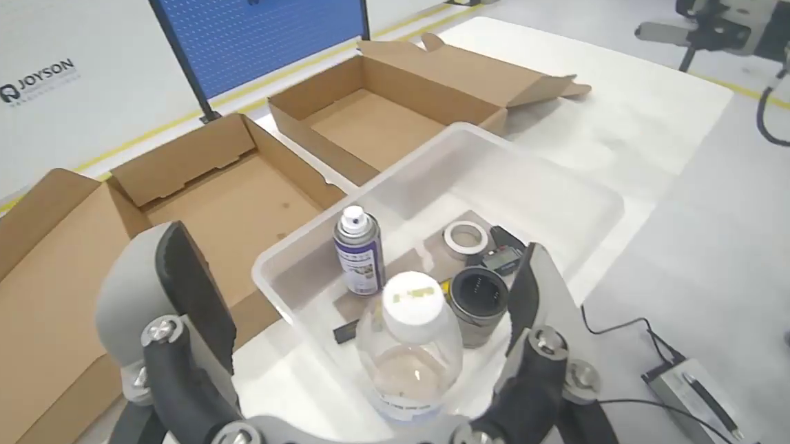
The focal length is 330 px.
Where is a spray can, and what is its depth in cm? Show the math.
Pixel: (358, 252)
Endpoints: (337, 253), (381, 248)
Apparent size = sqrt((381 - 337)^2 + (253 - 248)^2) = 44 px
Physical size ≈ 4.2 cm
Distance from the camera = focal length * physical size / apparent size = 330 * 4.2 / 44 = 31.5 cm
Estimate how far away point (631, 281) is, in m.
1.10
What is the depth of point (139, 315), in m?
0.09
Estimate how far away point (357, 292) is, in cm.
35.7
